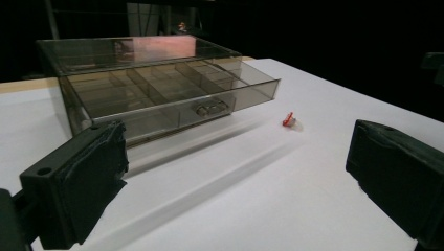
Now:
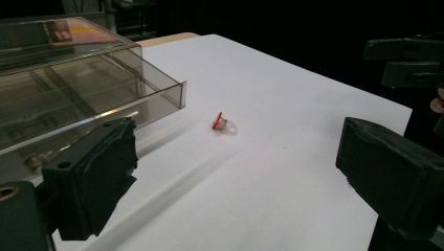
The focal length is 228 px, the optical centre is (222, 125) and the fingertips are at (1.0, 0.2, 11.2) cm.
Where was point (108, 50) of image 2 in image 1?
[210, 57]
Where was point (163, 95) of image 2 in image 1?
[257, 89]
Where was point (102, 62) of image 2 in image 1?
[201, 66]
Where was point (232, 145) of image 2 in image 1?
[300, 138]
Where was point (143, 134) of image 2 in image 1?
[226, 123]
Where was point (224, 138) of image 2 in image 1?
[293, 133]
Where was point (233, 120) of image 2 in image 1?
[300, 121]
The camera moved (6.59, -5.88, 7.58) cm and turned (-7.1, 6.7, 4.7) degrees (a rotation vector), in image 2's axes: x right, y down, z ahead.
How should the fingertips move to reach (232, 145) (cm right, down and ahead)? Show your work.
Same point in image 1: (300, 138)
Lens distortion: small
With the camera's turn undone = (300, 138) rotated by (7.1, -6.7, -4.7) degrees = (271, 105)
Shift in y = 105 - 145 = -40 px
Pixels from centre = 105 - 125 = -20 px
Depth = (focal length * move down - pixels from centre * move ahead) / shift = (228 * (-5.88) - (-20) * 7.58) / (-40) = (-1340.64 - (-151.6)) / (-40) = -1189.04 / (-40) = 29.7 cm
Right of the camera = (x - centre x) * depth / focal length = (232 - 222) * 29.7 / 228 = 1.3 cm
Down from the camera = (y - centre y) * depth / focal length = (145 - 125) * 29.7 / 228 = 2.6 cm
From the fingertips = (right, down, depth) - fingertips = (1.3, 2.6, 29.7) - (1.0, 0.2, 11.2) = (0.3, 2.4, 18.5) cm
Is that point where the fingertips would close? no
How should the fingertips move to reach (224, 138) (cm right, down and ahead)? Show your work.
Same point in image 1: (293, 133)
Lens distortion: small
With the camera's turn undone = (293, 133) rotated by (7.1, -6.7, -4.7) degrees = (264, 100)
Shift in x = 264 - 224 = 40 px
Pixels from centre = 264 - 222 = 42 px
Depth = (focal length * move right - pixels from centre * move ahead) / shift = (228 * 6.59 - 42 * 7.58) / 40 = (1502.52 - 318.36) / 40 = 1184.16 / 40 = 29.6 cm
Right of the camera = (x - centre x) * depth / focal length = (224 - 222) * 29.6 / 228 = 0.3 cm
Down from the camera = (y - centre y) * depth / focal length = (138 - 125) * 29.6 / 228 = 1.7 cm
From the fingertips = (right, down, depth) - fingertips = (0.3, 1.7, 29.6) - (1.0, 0.2, 11.2) = (-0.7, 1.5, 18.4) cm
Is that point where the fingertips would close? no
